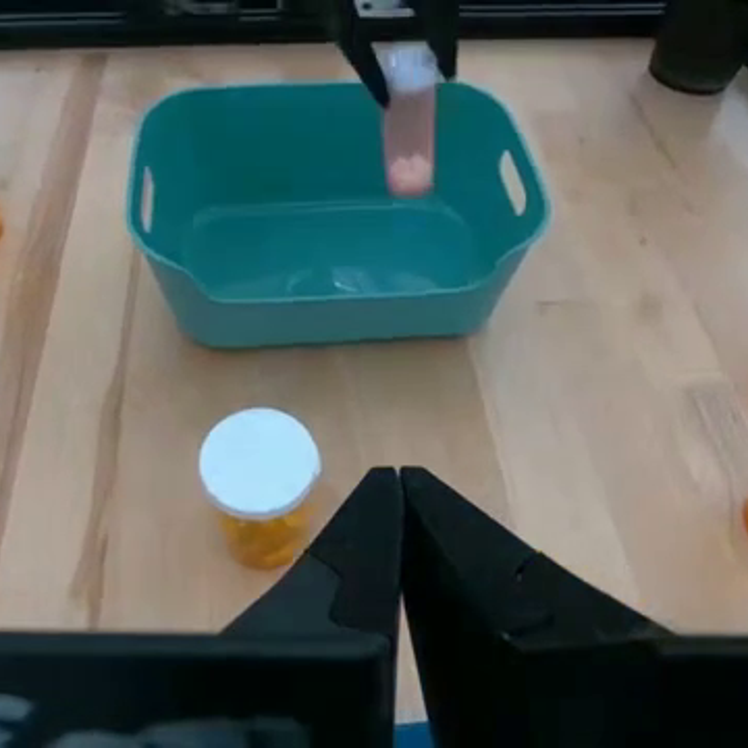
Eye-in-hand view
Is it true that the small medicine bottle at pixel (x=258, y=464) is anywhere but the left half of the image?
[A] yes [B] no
B
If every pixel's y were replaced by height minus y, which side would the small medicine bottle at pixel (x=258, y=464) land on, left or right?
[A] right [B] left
B
